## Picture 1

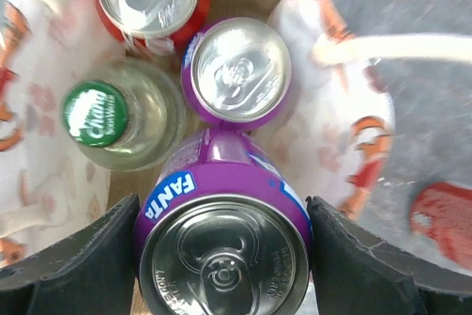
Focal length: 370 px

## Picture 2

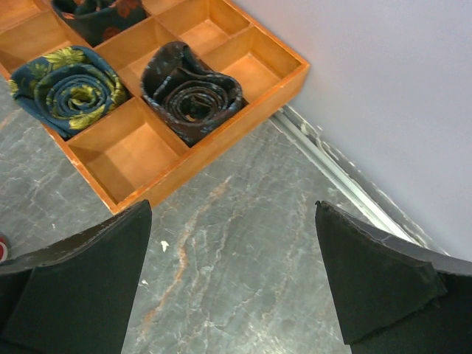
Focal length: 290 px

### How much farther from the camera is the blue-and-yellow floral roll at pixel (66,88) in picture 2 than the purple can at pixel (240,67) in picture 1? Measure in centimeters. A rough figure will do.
10 cm

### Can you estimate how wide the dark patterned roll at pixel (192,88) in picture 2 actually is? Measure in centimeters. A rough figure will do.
9 cm

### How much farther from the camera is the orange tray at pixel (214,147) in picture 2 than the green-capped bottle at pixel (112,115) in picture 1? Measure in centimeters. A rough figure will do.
15 cm

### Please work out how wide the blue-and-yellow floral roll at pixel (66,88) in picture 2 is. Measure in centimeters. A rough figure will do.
9 cm

